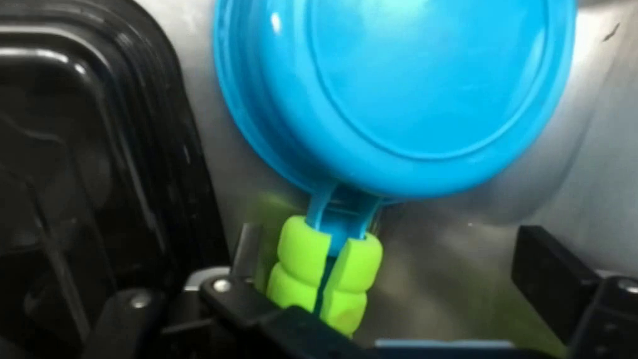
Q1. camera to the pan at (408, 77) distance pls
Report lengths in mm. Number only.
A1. 131

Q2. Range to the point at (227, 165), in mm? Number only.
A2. 168

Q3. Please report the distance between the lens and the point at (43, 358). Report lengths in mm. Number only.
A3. 157

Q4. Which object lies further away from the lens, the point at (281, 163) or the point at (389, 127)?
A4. point at (281, 163)

